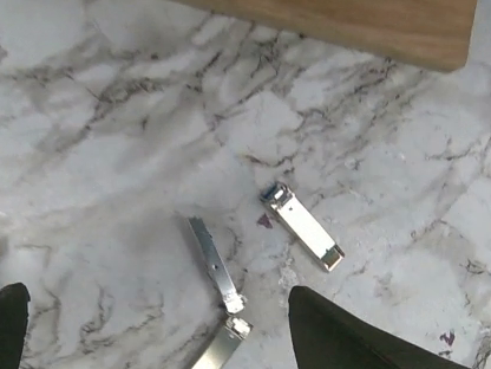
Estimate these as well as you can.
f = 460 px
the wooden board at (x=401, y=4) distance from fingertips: 226 mm
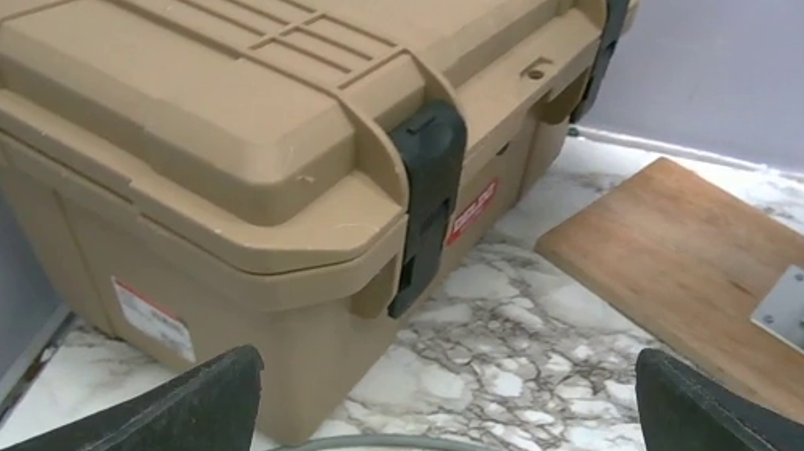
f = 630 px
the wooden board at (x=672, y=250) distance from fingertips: 443 mm
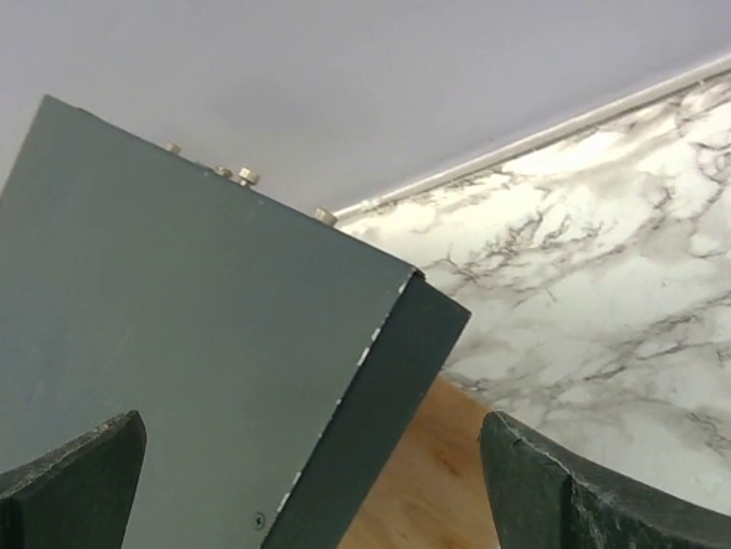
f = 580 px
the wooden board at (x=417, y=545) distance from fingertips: 368 mm
